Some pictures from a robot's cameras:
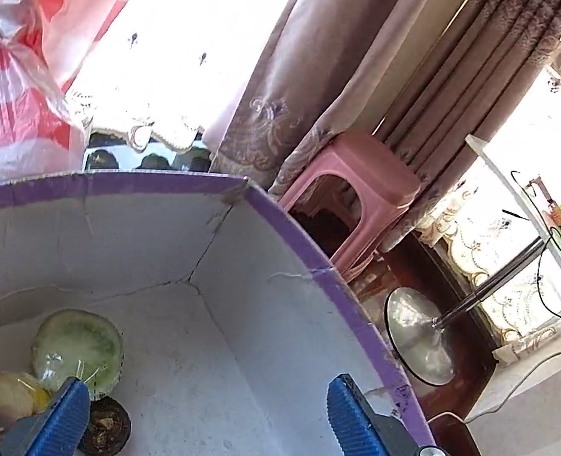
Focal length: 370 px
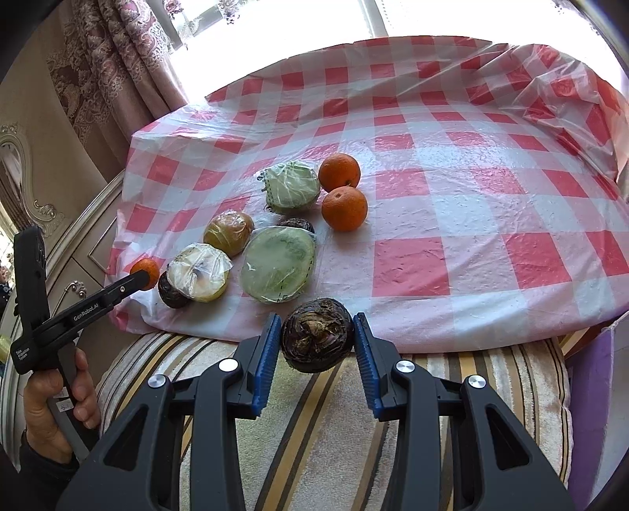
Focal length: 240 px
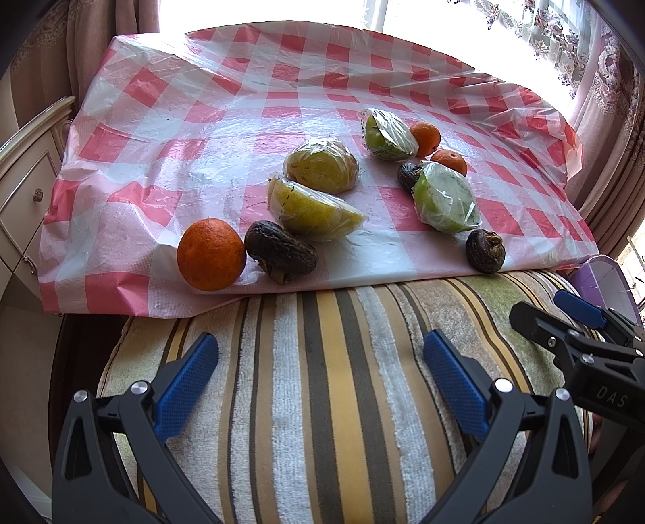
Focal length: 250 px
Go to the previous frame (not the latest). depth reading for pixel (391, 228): 20 centimetres
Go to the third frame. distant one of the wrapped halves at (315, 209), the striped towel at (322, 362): the wrapped halves
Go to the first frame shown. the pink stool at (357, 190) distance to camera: 100 centimetres
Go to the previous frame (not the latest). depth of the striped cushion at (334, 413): 11 centimetres
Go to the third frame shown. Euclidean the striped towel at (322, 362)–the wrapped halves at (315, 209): 8 centimetres
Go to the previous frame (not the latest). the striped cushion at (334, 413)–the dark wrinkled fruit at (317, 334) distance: 5 centimetres
